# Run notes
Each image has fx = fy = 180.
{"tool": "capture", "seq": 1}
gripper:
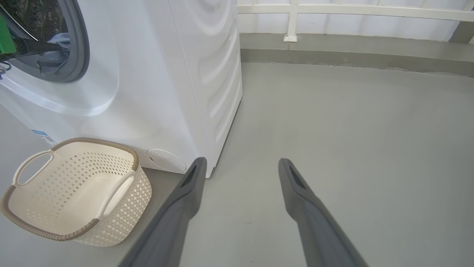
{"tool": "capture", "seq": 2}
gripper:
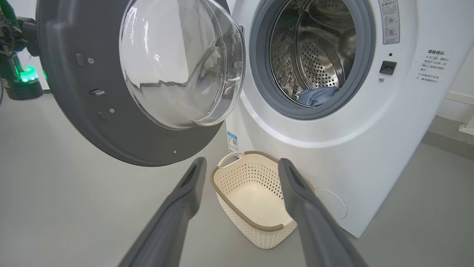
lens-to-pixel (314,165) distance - 19.0 inches
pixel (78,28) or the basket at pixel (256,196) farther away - the basket at pixel (256,196)
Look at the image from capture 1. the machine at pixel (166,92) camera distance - 11.2 inches
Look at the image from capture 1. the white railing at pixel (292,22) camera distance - 32.5 inches
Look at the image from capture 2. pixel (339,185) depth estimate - 17.6 inches
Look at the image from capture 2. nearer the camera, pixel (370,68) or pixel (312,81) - pixel (370,68)
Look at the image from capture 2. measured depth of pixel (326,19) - 23.4 inches
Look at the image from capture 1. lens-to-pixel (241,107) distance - 28.0 inches
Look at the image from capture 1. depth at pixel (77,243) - 15.9 inches
